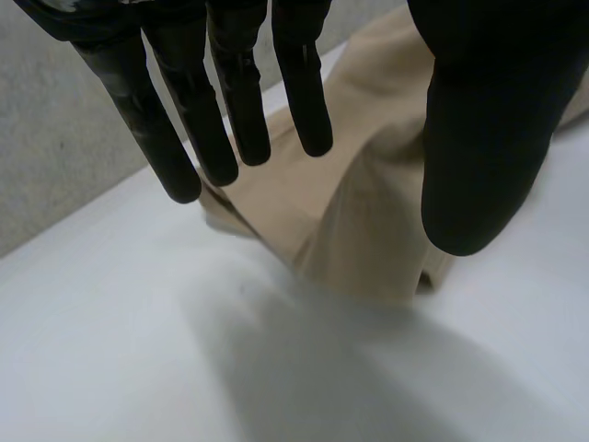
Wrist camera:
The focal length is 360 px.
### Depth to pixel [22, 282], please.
486 mm.

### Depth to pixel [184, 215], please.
487 mm.

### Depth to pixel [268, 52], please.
733 mm.

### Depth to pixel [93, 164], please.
623 mm.

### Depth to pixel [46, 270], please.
493 mm.

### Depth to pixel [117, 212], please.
552 mm.

